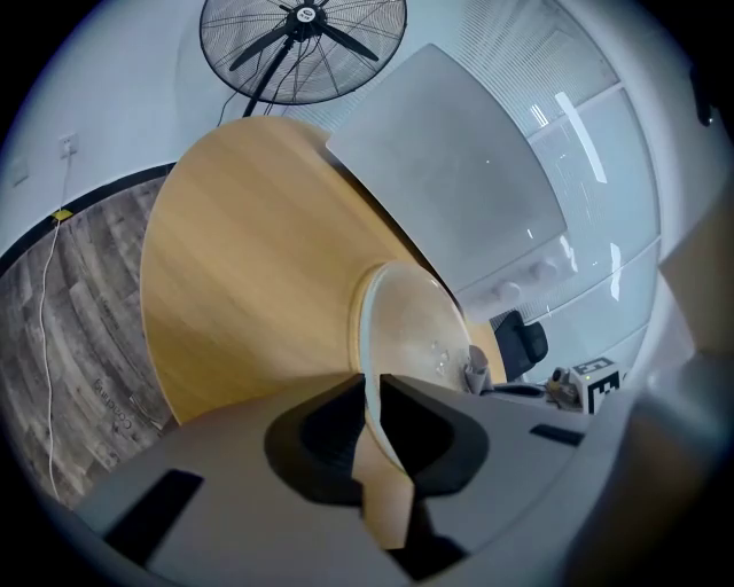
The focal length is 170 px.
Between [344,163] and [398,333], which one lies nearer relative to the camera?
[398,333]

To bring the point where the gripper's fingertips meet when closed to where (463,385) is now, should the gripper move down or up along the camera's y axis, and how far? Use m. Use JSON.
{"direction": "down", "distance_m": 0.071}

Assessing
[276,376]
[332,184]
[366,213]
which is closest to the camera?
[276,376]

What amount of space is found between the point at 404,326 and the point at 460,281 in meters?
0.202

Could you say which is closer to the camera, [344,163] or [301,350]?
[301,350]

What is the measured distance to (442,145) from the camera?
0.625 feet

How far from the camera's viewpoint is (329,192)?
20.8 cm

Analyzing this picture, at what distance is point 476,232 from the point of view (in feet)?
0.797

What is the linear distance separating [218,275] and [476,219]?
0.313 metres

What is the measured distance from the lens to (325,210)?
0.179 meters

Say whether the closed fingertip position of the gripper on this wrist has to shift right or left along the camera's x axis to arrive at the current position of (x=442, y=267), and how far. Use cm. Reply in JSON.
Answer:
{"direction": "right", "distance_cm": 12.4}

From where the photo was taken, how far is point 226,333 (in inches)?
2.80

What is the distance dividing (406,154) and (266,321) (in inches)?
10.97

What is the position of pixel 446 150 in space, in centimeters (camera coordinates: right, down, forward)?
(11.1, -20.3, 19.3)

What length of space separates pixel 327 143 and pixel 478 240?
11.66 inches

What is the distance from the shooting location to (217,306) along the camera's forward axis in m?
0.072

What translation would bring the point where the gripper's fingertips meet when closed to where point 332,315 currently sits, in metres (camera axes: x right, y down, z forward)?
(-0.035, -0.037, 0.014)

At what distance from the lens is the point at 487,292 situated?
0.289 meters

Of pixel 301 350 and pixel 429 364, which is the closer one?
pixel 301 350

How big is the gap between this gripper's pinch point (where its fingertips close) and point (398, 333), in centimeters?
4.9

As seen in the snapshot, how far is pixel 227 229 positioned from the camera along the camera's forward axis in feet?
0.300

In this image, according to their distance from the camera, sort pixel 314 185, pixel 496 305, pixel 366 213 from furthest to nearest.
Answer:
pixel 496 305, pixel 366 213, pixel 314 185

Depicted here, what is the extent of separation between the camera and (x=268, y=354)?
82 millimetres

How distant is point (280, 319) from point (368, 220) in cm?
20.2

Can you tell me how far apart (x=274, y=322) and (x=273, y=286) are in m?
0.024

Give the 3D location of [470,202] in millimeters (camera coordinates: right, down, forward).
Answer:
(154, -137, 223)

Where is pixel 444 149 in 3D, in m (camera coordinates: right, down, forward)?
(0.107, -0.205, 0.193)
